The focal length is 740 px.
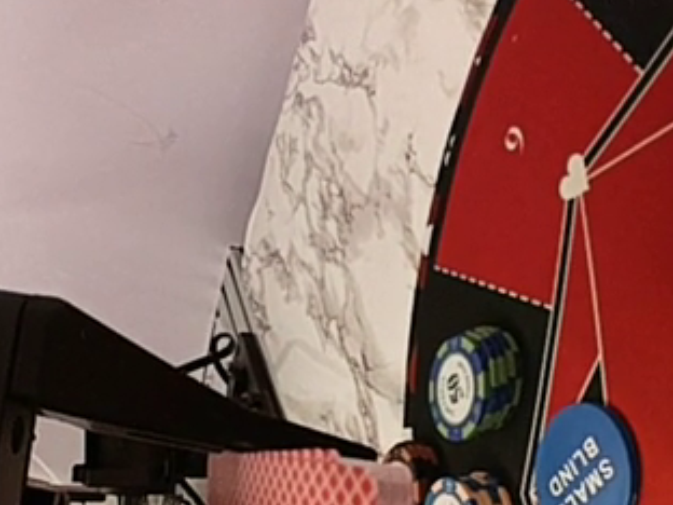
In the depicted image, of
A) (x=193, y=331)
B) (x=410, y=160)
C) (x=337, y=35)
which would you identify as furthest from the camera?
(x=193, y=331)

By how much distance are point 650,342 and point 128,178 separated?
0.547 m

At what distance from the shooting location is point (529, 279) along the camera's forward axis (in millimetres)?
269

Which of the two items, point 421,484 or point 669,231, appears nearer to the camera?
point 669,231

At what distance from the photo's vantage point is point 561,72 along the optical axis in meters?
0.262

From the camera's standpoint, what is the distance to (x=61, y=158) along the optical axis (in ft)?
2.096

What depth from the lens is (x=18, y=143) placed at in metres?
0.620

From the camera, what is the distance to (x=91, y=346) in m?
0.136

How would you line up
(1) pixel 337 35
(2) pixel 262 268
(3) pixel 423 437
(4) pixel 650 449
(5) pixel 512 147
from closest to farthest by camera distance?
(4) pixel 650 449, (5) pixel 512 147, (3) pixel 423 437, (1) pixel 337 35, (2) pixel 262 268

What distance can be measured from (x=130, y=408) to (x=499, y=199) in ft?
0.644

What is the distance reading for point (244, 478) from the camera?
0.473 ft

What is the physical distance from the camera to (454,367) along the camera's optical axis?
0.913ft

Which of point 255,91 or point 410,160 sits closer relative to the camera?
point 410,160

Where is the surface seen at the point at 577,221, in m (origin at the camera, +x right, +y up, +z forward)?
(0.082, 0.011, 0.247)

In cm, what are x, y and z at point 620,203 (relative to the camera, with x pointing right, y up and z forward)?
(9.1, 1.6, 22.7)

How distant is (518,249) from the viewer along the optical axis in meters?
0.277

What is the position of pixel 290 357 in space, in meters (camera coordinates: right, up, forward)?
(-0.033, -0.073, 0.520)

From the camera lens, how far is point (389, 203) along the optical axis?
1.304ft

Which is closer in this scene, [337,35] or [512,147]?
[512,147]

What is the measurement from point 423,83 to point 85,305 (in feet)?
1.579

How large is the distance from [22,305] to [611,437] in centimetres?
17.1

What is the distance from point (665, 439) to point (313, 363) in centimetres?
30.4

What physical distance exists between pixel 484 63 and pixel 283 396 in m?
0.295
